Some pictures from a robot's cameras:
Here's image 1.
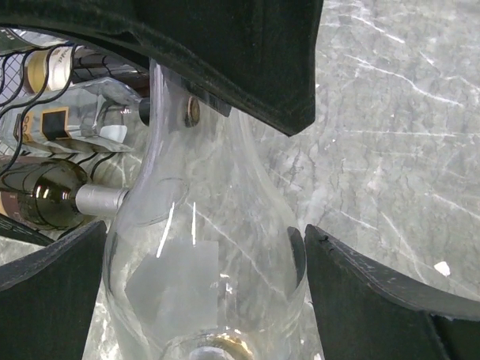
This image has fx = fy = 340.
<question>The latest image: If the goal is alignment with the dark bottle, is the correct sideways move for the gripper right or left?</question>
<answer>Left</answer>
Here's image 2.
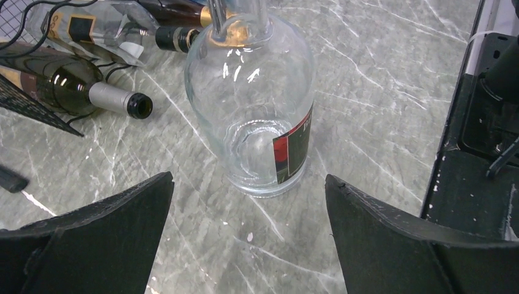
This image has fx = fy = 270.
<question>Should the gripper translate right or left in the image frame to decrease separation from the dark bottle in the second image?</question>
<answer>Left</answer>
